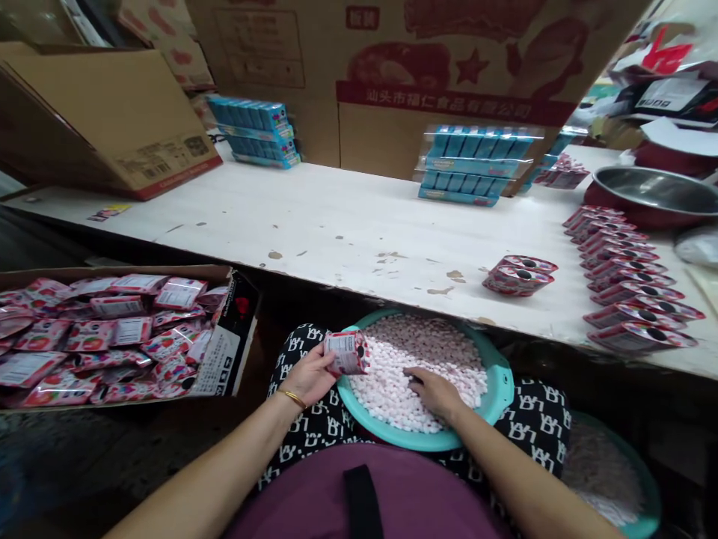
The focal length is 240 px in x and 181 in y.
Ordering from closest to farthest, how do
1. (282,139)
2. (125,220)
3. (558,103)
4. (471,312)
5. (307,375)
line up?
(307,375)
(471,312)
(558,103)
(125,220)
(282,139)

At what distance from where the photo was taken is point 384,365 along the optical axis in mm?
463

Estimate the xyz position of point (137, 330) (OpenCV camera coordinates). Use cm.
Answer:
(-43.8, 16.2, 49.7)

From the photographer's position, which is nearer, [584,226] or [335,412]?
[335,412]

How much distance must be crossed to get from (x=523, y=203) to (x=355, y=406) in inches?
31.23

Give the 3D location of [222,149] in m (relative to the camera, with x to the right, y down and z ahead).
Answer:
(-0.508, -0.599, 0.930)

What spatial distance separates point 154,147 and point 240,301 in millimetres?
589

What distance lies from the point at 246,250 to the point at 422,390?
1.673ft

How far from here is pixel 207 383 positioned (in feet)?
1.30

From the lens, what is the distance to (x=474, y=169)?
0.57 meters

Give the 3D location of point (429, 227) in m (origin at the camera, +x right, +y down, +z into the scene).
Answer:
(0.177, -0.136, 0.576)

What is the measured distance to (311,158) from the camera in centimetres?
82.3

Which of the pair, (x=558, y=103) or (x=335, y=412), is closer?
(x=335, y=412)

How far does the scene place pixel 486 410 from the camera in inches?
15.43

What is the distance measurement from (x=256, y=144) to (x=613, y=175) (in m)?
1.03

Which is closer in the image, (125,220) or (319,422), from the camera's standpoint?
(319,422)

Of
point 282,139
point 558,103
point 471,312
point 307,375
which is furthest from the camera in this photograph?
point 282,139

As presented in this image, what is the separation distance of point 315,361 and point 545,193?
0.89 metres

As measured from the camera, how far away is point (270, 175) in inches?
31.33

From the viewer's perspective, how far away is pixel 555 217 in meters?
0.61

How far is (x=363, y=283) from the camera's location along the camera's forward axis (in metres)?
0.45

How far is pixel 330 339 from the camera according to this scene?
1.350 ft

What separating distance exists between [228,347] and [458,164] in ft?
2.43
